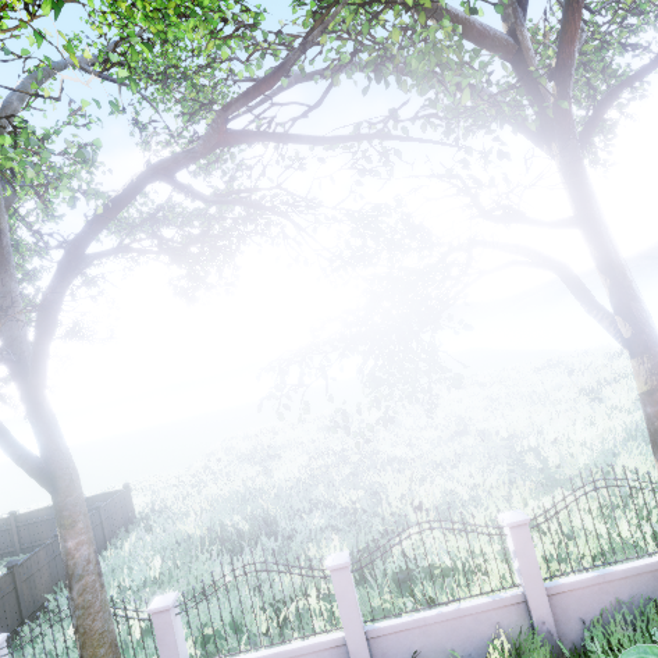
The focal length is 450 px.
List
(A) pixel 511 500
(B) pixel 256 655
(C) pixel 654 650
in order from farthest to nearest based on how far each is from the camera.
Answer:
1. (A) pixel 511 500
2. (B) pixel 256 655
3. (C) pixel 654 650

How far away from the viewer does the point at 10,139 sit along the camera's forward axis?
14.5ft

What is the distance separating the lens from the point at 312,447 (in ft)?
93.1

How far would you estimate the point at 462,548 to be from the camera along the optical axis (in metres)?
12.1

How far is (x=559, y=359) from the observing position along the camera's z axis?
1521 inches

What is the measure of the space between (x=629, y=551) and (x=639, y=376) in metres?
5.39

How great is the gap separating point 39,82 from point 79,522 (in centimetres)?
807

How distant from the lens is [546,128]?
745cm

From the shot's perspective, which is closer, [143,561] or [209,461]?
[143,561]

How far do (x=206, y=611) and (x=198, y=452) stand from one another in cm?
2934

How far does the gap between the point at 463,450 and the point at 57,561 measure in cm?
1623

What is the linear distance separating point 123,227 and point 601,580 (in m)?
10.9

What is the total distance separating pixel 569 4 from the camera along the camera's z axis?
13.5 ft

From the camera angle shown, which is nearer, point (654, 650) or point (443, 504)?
point (654, 650)

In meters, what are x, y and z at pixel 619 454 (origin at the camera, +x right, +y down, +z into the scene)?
(9.75, 4.18, 15.12)

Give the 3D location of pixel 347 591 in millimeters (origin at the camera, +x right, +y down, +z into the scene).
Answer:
(320, 4690, 8077)

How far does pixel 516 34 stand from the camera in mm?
6997

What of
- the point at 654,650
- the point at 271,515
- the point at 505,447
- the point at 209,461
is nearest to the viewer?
the point at 654,650

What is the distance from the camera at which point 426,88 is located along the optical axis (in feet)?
13.2

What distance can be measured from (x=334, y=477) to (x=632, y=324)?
619 inches

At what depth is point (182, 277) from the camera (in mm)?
10547

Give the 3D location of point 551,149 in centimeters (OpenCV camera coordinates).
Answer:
(384, -311, 764)

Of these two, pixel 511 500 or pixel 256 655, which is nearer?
pixel 256 655
